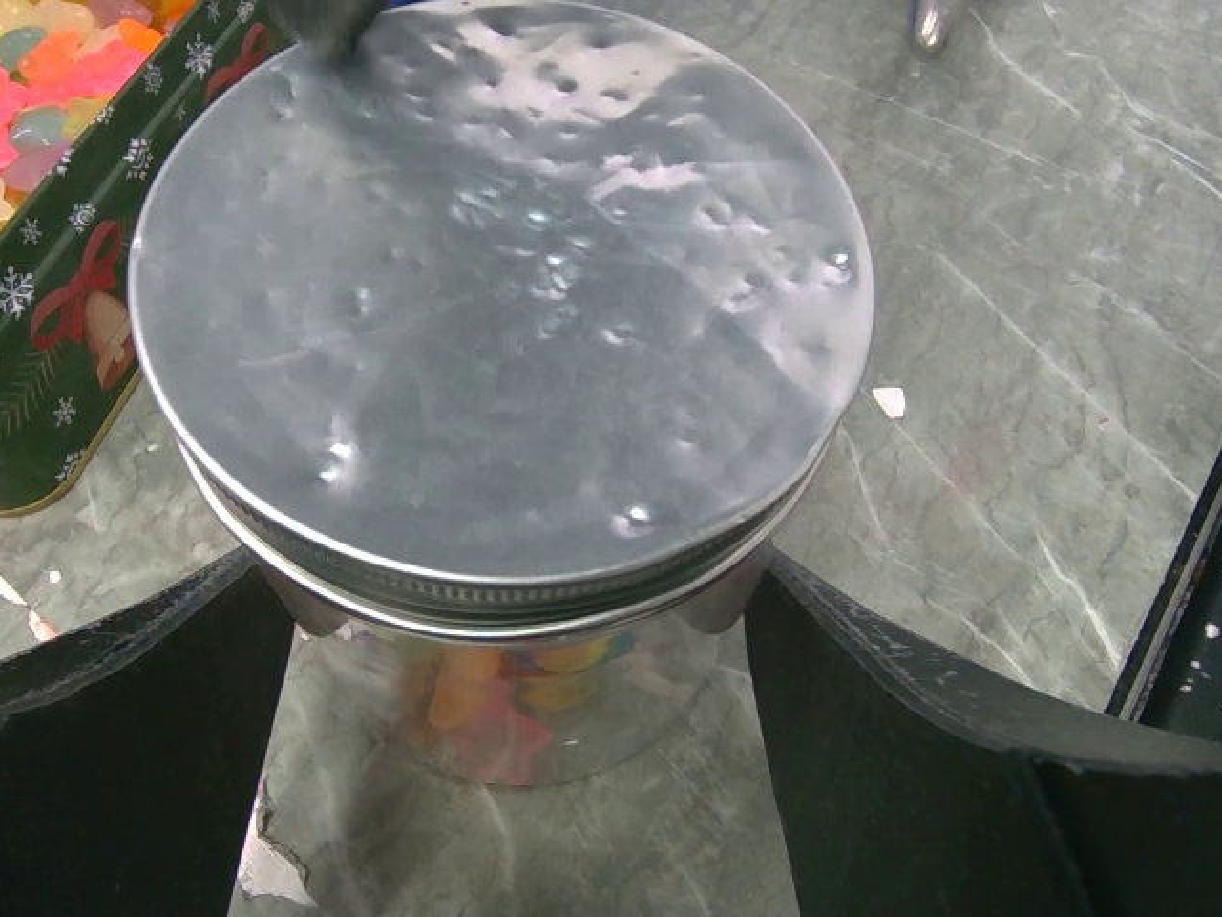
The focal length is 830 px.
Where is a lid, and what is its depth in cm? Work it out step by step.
Pixel: (501, 277)
Edges: (141, 353), (867, 251)
Apparent span = √((867 - 141)² + (353 - 251)²) = 733 px
Real span ≈ 8.0 cm
Depth = focal length · real span / apparent span = 830 · 8.0 / 733 = 9.1 cm
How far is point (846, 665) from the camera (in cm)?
9.6
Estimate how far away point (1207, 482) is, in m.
0.201
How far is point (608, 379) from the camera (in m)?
0.085
